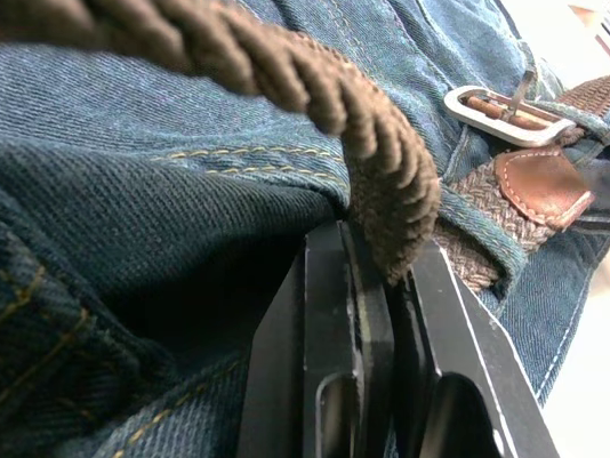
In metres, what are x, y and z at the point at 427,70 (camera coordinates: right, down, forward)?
(0.054, -0.069, 0.194)

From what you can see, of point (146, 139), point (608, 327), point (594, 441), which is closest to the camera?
point (146, 139)

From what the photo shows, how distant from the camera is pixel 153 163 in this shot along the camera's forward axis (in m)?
0.074

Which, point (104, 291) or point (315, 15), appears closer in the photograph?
point (104, 291)

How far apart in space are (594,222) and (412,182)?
0.430 feet

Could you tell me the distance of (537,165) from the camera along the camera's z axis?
149 millimetres

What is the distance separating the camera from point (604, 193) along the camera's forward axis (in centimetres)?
16.5

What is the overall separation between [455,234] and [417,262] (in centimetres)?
4.9

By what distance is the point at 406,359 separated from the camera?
6.1 cm

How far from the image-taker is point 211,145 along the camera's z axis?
10.2 centimetres

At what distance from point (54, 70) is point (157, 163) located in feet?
0.130

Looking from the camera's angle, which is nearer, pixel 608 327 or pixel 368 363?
pixel 368 363

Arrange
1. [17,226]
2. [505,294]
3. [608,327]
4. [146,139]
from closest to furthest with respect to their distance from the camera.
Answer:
[17,226], [146,139], [505,294], [608,327]

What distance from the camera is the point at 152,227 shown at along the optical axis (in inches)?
2.84

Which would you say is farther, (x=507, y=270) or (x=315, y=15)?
(x=315, y=15)

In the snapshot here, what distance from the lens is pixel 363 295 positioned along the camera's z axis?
0.066m

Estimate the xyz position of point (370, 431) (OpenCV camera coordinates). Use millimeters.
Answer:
(9, 29, 64)

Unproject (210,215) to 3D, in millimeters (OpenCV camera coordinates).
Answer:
(-16, -2, 77)

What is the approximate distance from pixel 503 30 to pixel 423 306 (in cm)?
32.2

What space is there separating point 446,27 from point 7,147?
25.4 centimetres

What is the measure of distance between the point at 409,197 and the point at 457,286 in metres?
0.017

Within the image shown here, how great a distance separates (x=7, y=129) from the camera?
8.1cm

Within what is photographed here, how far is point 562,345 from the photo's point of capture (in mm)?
146
